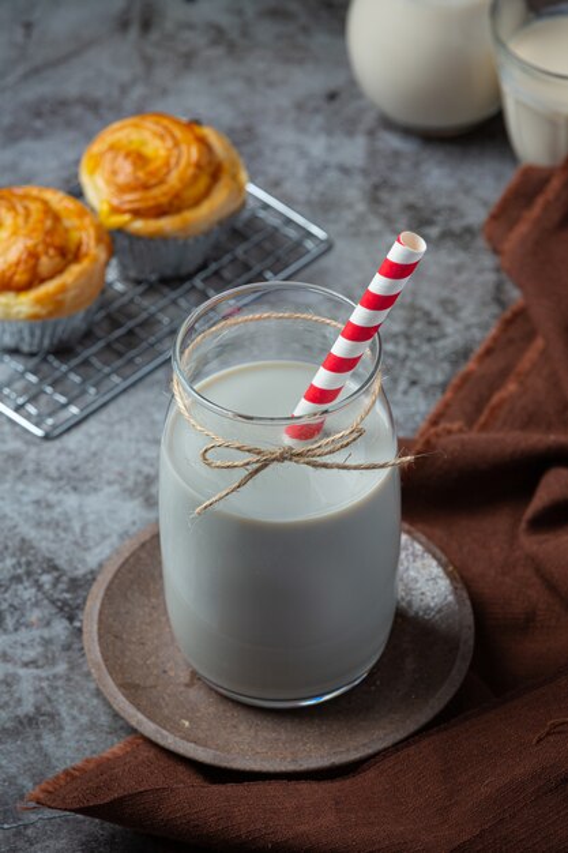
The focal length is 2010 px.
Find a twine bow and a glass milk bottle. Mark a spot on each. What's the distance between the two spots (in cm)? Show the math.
Twine bow: pixel (281, 453), depth ≈ 56.6 cm
Glass milk bottle: pixel (282, 523), depth ≈ 58.2 cm
Gap in the image plane ≈ 2.1 cm
Depth gap = 58.2 − 56.6 = 1.6 cm
Straight-line distance = √(gap in the image plane² + depth gap²) = √(2.1² + 1.6²) = 2.6 cm
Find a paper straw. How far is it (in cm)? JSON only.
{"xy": [360, 333], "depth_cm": 56.4}
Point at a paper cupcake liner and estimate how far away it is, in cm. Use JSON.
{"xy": [165, 252], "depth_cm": 81.7}
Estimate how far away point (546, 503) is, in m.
0.69
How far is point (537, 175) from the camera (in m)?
0.82
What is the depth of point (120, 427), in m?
0.76
